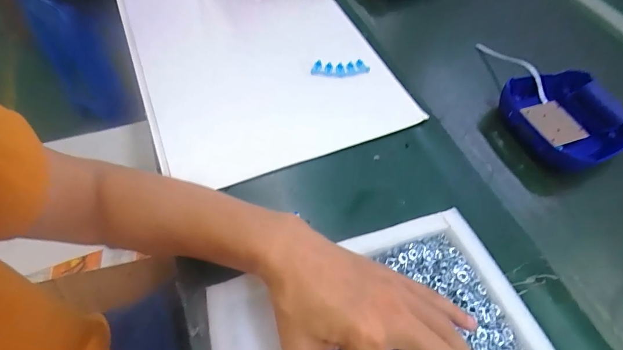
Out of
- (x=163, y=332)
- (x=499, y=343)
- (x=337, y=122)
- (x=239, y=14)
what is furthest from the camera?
(x=337, y=122)

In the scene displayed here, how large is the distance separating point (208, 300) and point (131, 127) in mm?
804

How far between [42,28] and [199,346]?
1.14 metres

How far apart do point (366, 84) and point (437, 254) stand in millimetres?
341

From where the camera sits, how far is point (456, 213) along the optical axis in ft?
1.29

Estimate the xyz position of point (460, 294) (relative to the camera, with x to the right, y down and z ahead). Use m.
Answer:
(0.151, 0.122, 0.348)

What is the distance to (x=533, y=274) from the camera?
39.9 cm

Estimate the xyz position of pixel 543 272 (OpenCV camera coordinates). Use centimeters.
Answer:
(27.1, 11.4, 40.0)

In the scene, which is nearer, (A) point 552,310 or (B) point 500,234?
(A) point 552,310

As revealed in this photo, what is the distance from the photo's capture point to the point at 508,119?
21.29 inches

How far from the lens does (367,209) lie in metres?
0.47

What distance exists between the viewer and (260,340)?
32.9 centimetres

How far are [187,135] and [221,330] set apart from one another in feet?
2.39

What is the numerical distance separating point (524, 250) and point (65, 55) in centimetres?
125.1

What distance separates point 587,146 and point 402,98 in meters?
0.29

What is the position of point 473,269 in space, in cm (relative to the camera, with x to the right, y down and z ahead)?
(17.1, 10.1, 36.3)

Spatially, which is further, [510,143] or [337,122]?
[337,122]

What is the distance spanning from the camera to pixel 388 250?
0.38m

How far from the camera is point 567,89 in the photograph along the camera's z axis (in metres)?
0.57

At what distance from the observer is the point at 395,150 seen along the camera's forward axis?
493 mm

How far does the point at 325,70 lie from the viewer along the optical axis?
570 millimetres

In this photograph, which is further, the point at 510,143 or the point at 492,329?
the point at 510,143

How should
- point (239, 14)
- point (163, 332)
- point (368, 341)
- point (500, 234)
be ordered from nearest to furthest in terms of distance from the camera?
1. point (368, 341)
2. point (500, 234)
3. point (163, 332)
4. point (239, 14)
